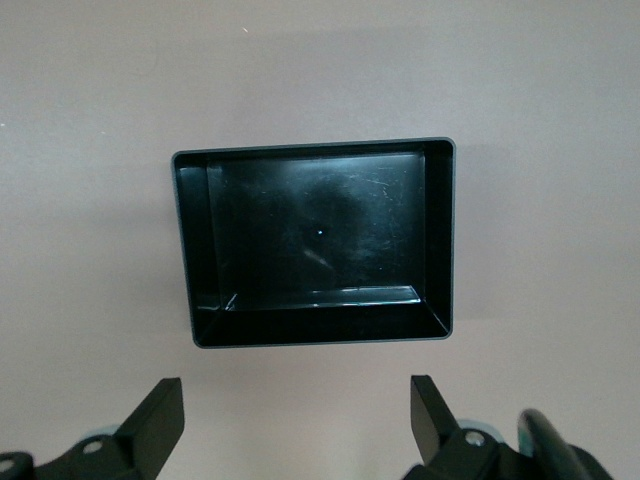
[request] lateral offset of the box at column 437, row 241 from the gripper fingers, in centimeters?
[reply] right 16.6 centimetres
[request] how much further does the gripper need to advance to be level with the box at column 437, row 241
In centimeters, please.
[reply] about 35.2 centimetres
